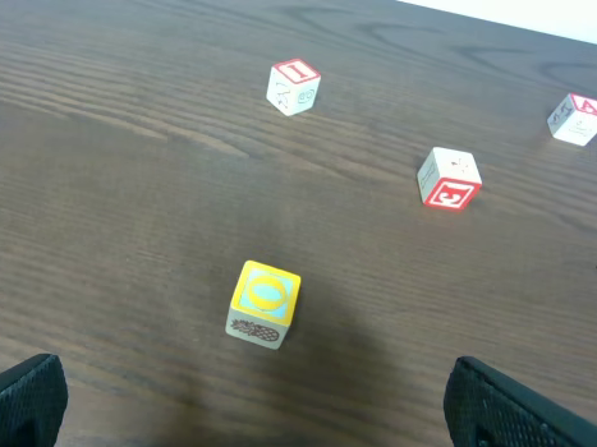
> What is the projected distance from the fingertips to the red block at (293,87) along the approach direction?
26.8 cm
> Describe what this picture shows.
Four small decorated blocks are spread out on a dark wood-grain surface, with two black gripper fingers at the bottom corners.
> Is the red-white block at (448,178) at a distance of less than 59 cm from the tips of the gripper fingers? Write 1 for yes and 0 for no.
1
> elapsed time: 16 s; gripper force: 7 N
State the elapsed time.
16 s
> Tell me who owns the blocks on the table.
The photo can't show who owns the blocks.
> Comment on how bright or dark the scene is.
Fairly bright and evenly lit.
> need to line up on the red block at (293,87), how much each way
Right: 3.2 cm and up: 3.0 cm
